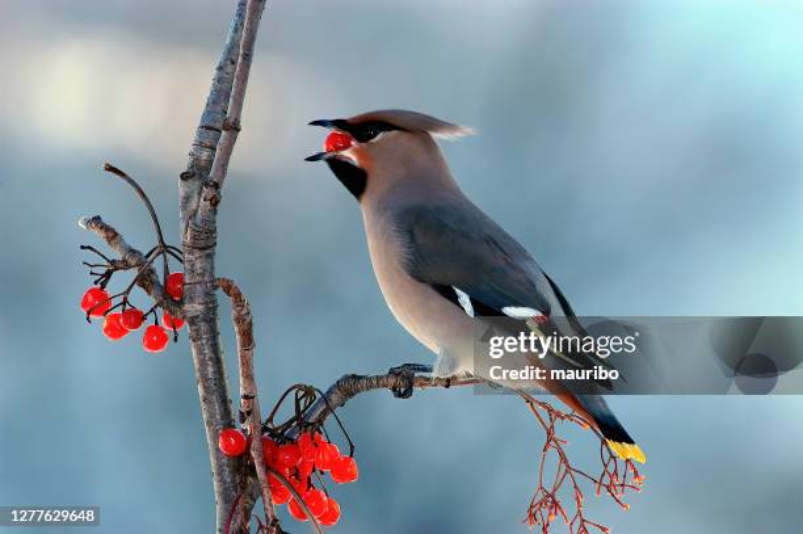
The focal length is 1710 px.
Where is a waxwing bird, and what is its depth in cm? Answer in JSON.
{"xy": [446, 249], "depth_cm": 69.9}
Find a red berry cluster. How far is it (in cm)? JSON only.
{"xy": [134, 315], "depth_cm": 57.9}
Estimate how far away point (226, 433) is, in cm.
53.5
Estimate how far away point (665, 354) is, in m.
0.620
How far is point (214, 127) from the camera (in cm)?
53.1
